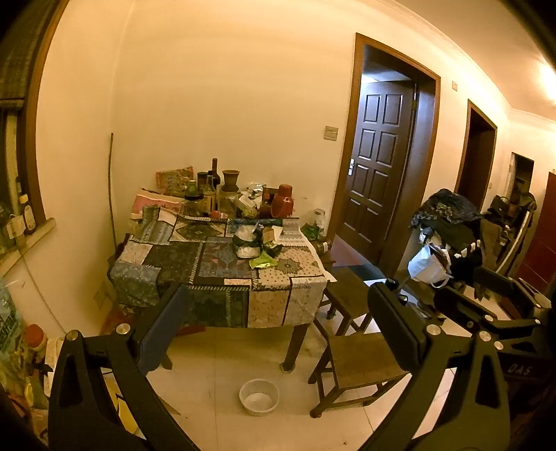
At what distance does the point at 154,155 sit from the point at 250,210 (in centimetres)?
65.4

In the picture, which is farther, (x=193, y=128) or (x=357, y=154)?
(x=357, y=154)

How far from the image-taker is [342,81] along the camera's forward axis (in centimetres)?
105.2

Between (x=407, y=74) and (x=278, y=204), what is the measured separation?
5.293 feet

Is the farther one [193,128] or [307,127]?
[307,127]

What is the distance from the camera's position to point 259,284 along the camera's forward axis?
62.9 cm

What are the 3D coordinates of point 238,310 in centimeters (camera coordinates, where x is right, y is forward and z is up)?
(-13.2, 65.2, -28.6)

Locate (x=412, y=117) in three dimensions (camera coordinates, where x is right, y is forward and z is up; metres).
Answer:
(1.159, 1.415, 0.920)

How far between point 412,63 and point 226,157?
4.978 ft

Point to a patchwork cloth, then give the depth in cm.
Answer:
(222,278), 63.1 cm

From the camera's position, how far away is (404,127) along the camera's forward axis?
1524 millimetres

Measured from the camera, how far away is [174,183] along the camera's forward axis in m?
1.085

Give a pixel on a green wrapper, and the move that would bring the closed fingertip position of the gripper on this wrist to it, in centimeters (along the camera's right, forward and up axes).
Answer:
(262,260), offset (-5.4, 59.4, -9.3)

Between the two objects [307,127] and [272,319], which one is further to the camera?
[307,127]

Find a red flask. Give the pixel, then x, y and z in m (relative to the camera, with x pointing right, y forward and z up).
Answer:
(283, 205), at (0.023, 0.967, 0.083)

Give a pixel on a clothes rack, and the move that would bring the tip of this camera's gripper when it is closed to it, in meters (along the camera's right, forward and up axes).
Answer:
(448, 226), offset (1.302, 1.121, 0.015)

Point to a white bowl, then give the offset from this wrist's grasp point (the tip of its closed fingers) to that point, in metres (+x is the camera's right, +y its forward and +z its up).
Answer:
[259, 396], offset (-0.093, 0.651, -0.811)

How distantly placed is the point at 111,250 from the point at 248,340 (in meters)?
1.069

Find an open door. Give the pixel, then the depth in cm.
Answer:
[379,167], 188.5 cm

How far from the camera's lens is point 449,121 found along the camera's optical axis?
121.7 cm

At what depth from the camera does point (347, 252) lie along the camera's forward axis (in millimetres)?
2218

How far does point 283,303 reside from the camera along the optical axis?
0.671 metres

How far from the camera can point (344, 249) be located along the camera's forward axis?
7.465ft
